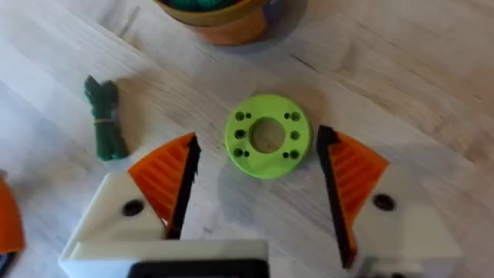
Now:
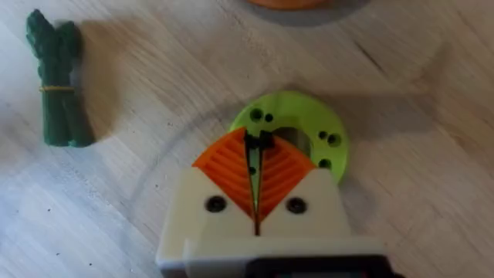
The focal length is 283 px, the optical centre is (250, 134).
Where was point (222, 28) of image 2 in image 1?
[204, 64]
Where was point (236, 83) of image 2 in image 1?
[218, 97]
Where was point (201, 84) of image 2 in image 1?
[195, 103]
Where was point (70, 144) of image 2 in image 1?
[113, 157]
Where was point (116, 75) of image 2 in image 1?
[140, 108]
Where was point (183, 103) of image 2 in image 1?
[185, 117]
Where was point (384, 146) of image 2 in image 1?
[327, 118]
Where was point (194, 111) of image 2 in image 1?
[193, 121]
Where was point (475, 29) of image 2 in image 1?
[371, 29]
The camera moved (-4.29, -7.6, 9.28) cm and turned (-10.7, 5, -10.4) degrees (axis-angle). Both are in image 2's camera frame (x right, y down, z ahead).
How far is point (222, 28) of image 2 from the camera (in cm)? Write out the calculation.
Same point in image 1: (204, 64)
Lens distortion: small
With the camera's turn undone = (204, 64) rotated by (10.7, -5, 10.4) degrees = (194, -7)
Disparity in y = -7 - 28 = -35 px
Pixels from centre = -7 - 134 = -141 px
Depth = (focal length · move down - pixels from centre · move ahead) / disparity = (283 · (-7.6) - (-141) · 9.28) / (-35) = (-2150.8 - (-1308.48)) / (-35) = -842.32 / (-35) = 24.1 cm
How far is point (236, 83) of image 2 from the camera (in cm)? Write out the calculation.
Same point in image 1: (218, 97)
Lens distortion: small
With the camera's turn undone = (218, 97) rotated by (10.7, -5, 10.4) degrees = (203, 33)
Disparity in y = 33 - 83 = -50 px
Pixels from centre = 33 - 134 = -101 px
Depth = (focal length · move down - pixels from centre · move ahead) / disparity = (283 · (-7.6) - (-101) · 9.28) / (-50) = (-2150.8 - (-937.28)) / (-50) = -1213.52 / (-50) = 24.3 cm
